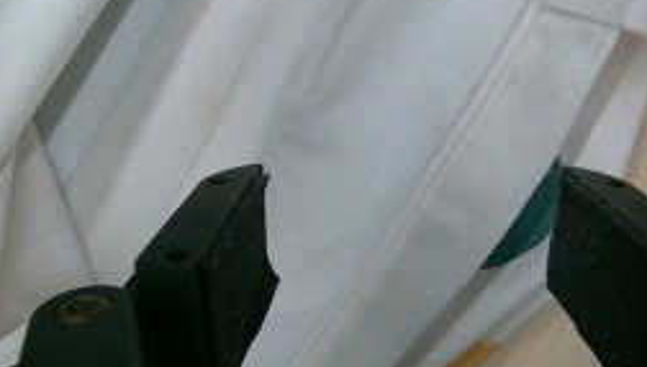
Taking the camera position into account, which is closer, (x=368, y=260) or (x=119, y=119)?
(x=368, y=260)

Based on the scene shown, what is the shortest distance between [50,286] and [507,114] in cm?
15.1

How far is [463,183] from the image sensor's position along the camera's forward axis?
0.15m

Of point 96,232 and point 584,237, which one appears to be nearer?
point 584,237

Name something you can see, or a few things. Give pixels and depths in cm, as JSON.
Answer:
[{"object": "white cloth", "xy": [345, 93], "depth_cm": 17.0}]

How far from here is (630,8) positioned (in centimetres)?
13.8

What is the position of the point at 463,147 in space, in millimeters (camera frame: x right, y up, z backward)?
(41, 10, -158)

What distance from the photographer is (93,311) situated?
0.240ft

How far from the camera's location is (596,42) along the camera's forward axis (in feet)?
0.47

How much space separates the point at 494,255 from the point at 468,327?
2.2cm

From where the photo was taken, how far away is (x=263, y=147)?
18.2 cm

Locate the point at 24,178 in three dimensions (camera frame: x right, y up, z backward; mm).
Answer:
(-96, 1, -189)

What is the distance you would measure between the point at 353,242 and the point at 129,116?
92mm

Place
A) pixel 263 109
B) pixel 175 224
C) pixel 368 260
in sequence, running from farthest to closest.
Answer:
pixel 263 109
pixel 368 260
pixel 175 224

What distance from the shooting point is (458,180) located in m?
0.15

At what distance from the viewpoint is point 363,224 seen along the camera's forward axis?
0.555 feet

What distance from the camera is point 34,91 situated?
0.17 metres

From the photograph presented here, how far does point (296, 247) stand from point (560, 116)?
0.09 metres
